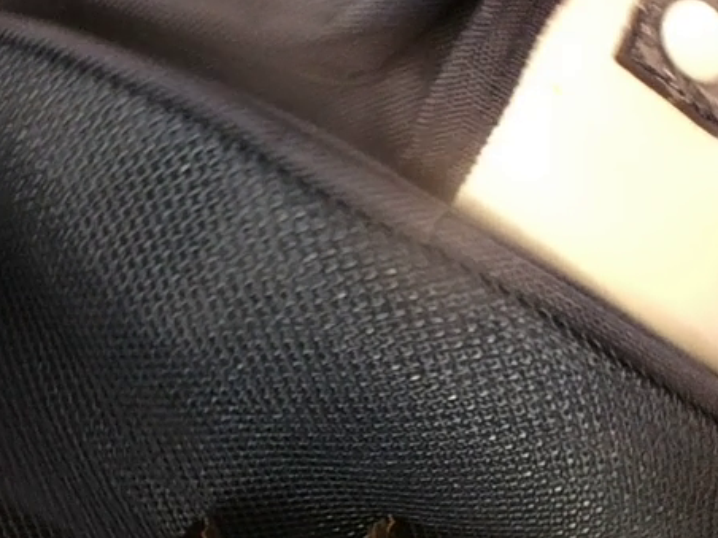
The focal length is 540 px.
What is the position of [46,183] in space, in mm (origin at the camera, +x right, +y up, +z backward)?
(-55, 15, -84)

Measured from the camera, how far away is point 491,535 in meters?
0.082

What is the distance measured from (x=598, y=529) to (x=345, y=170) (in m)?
0.074

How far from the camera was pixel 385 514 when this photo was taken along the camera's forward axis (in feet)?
0.273

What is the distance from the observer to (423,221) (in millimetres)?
83

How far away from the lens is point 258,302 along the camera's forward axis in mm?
82

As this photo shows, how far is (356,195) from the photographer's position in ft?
0.272

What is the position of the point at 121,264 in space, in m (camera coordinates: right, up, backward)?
(-0.038, 0.001, -0.082)

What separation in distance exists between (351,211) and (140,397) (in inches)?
1.81

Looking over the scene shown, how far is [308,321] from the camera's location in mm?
82

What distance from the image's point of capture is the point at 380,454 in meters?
0.082

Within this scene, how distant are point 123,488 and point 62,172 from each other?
5.7cm

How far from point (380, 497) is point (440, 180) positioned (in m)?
0.052

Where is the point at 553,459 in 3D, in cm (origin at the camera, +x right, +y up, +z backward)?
(3.2, -3.0, -8.0)

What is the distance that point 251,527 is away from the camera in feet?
0.273

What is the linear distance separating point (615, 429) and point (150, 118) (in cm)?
9.1

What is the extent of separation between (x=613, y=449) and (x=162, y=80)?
97mm

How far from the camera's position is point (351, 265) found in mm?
82
